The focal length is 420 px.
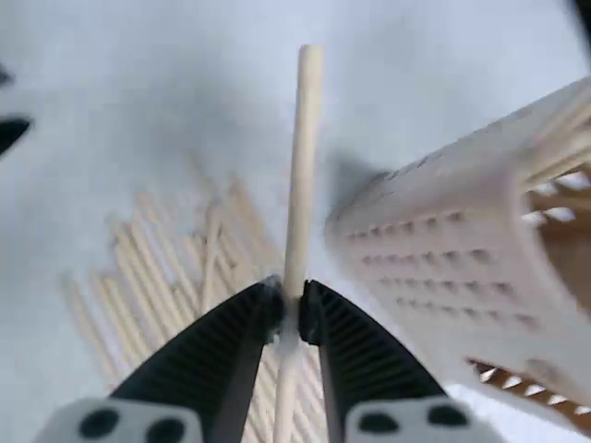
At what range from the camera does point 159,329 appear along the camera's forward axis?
0.238 m

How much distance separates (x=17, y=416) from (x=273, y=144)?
20.4 cm

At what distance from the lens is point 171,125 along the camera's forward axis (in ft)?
0.798

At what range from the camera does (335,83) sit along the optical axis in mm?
275

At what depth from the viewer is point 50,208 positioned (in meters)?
0.223

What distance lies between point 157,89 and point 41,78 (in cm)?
6.0

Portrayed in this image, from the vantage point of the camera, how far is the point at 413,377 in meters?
0.089

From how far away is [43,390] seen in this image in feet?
0.715

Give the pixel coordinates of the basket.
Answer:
(443, 268)

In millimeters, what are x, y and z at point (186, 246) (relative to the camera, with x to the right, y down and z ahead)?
(-70, 15, 247)

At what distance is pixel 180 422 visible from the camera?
73 millimetres

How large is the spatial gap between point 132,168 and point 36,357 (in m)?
0.112

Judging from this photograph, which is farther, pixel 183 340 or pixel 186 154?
pixel 186 154

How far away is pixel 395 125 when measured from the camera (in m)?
0.287

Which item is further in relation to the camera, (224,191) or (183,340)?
(224,191)

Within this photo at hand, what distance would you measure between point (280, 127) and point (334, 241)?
3.15 inches

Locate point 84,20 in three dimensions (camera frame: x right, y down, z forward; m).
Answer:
(-0.124, -0.114, 0.235)
